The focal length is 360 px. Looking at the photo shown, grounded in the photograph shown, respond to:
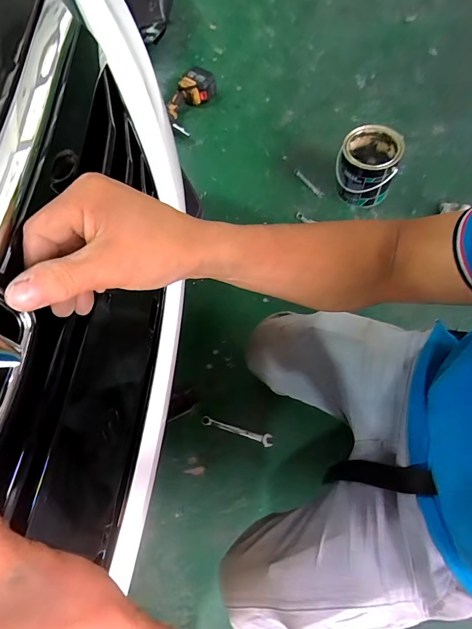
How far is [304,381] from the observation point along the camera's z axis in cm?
65.7

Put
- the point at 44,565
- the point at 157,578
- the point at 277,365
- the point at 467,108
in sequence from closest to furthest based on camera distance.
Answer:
the point at 44,565 → the point at 277,365 → the point at 157,578 → the point at 467,108

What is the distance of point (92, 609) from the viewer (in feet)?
0.527

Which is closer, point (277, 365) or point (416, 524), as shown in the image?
point (416, 524)

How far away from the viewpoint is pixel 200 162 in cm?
123.8

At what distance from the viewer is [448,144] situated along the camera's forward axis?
111.7 centimetres

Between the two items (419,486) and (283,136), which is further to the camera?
(283,136)

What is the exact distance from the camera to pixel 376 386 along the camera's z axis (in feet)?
1.878

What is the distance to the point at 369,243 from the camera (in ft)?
1.090

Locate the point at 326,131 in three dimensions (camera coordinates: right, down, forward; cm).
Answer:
(30.8, -62.1, 120.6)

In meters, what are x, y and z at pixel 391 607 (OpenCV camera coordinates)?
(0.194, 0.367, 0.445)

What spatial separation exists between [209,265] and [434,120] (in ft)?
4.130

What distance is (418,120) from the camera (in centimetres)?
115.2

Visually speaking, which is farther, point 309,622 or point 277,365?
point 277,365

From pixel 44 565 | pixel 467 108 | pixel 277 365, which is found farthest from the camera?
pixel 467 108

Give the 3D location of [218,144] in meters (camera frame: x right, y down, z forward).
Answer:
(-0.062, -0.600, 1.251)

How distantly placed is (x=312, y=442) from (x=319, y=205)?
69.8cm

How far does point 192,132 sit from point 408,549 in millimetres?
1296

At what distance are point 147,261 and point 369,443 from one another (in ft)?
1.507

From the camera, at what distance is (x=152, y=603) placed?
0.755 meters

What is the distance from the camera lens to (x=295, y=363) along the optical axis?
65.9cm

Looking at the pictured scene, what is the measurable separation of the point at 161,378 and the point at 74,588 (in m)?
0.290

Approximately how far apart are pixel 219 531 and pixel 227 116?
1.297 metres
